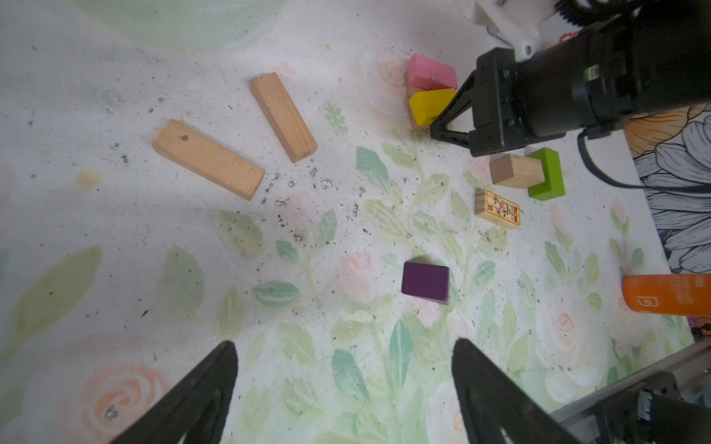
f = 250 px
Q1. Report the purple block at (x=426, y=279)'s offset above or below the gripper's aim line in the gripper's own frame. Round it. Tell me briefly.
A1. It's 0.07 metres down.

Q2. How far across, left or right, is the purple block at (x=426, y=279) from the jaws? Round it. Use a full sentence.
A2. Seen from the wrist camera, the purple block at (x=426, y=279) is offset from the fingertips by 0.08 metres to the right.

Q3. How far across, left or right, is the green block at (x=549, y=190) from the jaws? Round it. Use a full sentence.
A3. Seen from the wrist camera, the green block at (x=549, y=190) is offset from the fingertips by 0.27 metres to the right.

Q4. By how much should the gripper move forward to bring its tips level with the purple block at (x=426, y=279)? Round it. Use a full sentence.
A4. Only counting the approach direction, the purple block at (x=426, y=279) is forward of the fingertip plane by 0.12 metres.

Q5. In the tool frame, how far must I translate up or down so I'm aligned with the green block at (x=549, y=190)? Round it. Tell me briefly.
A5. Shift 0.03 metres down.

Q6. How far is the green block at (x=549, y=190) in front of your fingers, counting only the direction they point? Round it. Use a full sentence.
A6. The green block at (x=549, y=190) lies ahead of the gripper tips, along the gripper axis, by 0.24 metres.

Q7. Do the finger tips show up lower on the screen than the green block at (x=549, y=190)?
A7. Yes.

